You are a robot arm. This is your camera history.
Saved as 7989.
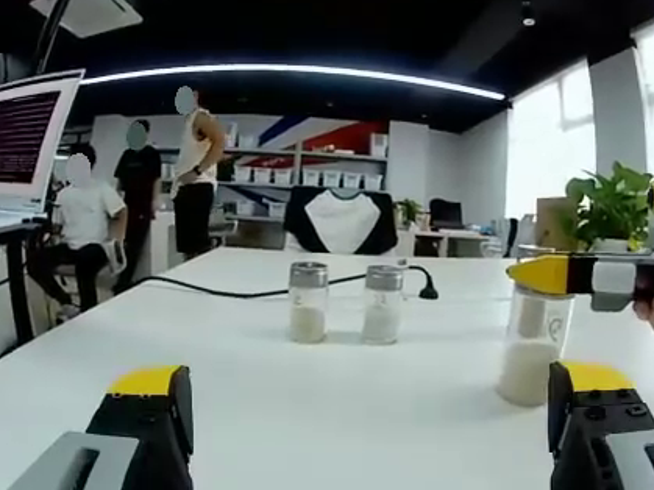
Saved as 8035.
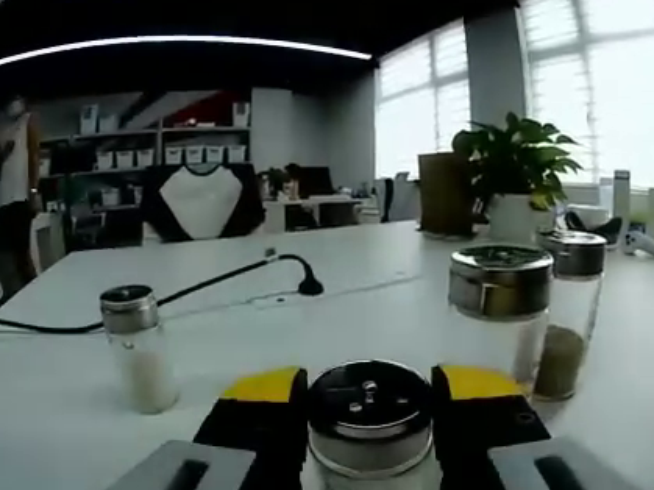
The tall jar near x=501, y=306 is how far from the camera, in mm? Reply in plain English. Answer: The z-distance from the camera to the tall jar near x=501, y=306 is 130 millimeters.
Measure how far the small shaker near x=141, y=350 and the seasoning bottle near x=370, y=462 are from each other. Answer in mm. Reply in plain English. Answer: The segment joining the small shaker near x=141, y=350 and the seasoning bottle near x=370, y=462 has a length of 176 millimeters.
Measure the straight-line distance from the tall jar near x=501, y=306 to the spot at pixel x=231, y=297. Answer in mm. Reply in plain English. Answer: A string stretched from the tall jar near x=501, y=306 to the spot at pixel x=231, y=297 would measure 404 millimeters.
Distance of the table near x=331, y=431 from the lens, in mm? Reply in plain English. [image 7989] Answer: The z-distance from the camera to the table near x=331, y=431 is 206 millimeters.
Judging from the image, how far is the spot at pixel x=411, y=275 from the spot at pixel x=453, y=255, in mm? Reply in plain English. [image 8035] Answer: The 3D distance between the spot at pixel x=411, y=275 and the spot at pixel x=453, y=255 comes to 405 millimeters.
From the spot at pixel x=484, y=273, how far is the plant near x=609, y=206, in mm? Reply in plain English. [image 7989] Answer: The spot at pixel x=484, y=273 and the plant near x=609, y=206 sit about 427 millimeters from each other.
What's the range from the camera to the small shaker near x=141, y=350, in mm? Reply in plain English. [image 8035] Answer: From where the picture was taken, the small shaker near x=141, y=350 is about 195 millimeters away.
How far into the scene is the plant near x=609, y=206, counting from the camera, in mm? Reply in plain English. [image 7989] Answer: Relative to the camera, the plant near x=609, y=206 sits at a depth of 653 millimeters.
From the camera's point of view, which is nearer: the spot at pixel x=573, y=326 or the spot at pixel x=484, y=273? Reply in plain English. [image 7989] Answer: Between the spot at pixel x=573, y=326 and the spot at pixel x=484, y=273, the one that comes first in depth is the spot at pixel x=573, y=326.
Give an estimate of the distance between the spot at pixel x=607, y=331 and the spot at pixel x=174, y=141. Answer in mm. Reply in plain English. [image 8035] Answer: The spot at pixel x=174, y=141 lies at a distance from the spot at pixel x=607, y=331 of about 4915 millimeters.
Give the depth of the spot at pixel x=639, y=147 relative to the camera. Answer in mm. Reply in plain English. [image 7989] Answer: Seen from the camera, the spot at pixel x=639, y=147 lies at a depth of 1607 millimeters.
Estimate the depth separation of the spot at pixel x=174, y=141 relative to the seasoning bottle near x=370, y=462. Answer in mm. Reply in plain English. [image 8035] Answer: The depth of the spot at pixel x=174, y=141 exceeds that of the seasoning bottle near x=370, y=462 by 4106 millimeters.
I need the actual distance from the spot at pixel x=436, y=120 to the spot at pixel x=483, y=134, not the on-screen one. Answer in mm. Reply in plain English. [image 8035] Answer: The spot at pixel x=436, y=120 and the spot at pixel x=483, y=134 are 2601 millimeters apart.
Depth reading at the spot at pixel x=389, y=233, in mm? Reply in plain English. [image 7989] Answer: The distance from the camera to the spot at pixel x=389, y=233 is 1361 millimeters.
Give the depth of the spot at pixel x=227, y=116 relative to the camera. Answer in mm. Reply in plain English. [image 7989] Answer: From the lens, the spot at pixel x=227, y=116 is about 5028 millimeters away.
